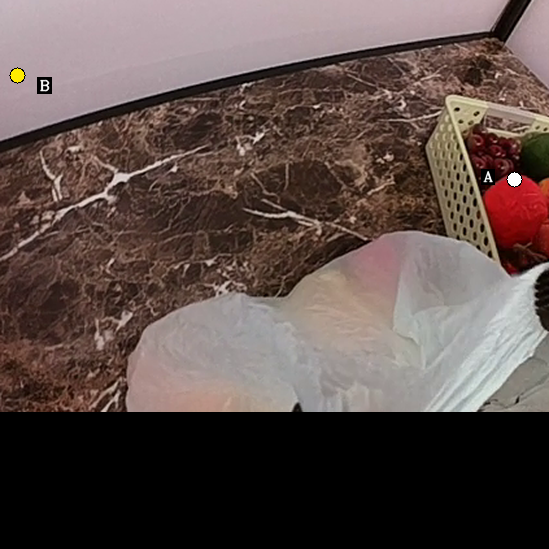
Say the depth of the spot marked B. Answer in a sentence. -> In this image, the depth of the spot marked B is roughly 40.3 centimeters.
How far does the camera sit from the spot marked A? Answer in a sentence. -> The spot marked A is at a depth of 39.1 centimeters.
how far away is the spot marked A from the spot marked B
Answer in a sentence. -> The distance of the spot marked B from the spot marked A is about 51.9 centimeters.
